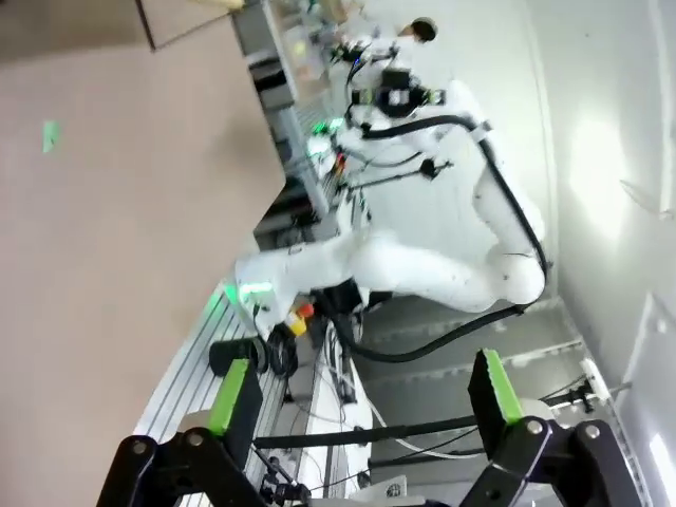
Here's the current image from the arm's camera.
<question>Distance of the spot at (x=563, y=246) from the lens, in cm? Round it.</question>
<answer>It's about 294 centimeters away.</answer>
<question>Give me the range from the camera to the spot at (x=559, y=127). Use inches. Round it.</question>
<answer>The camera is 102 inches from the spot at (x=559, y=127).</answer>
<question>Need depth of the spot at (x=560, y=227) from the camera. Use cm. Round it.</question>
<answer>Roughly 295 centimeters from the viewpoint.</answer>
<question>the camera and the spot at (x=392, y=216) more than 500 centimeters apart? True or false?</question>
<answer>False</answer>
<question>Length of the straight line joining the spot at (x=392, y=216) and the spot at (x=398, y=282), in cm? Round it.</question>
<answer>Roughly 279 centimeters.</answer>
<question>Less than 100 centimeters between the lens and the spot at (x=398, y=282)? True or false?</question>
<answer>True</answer>
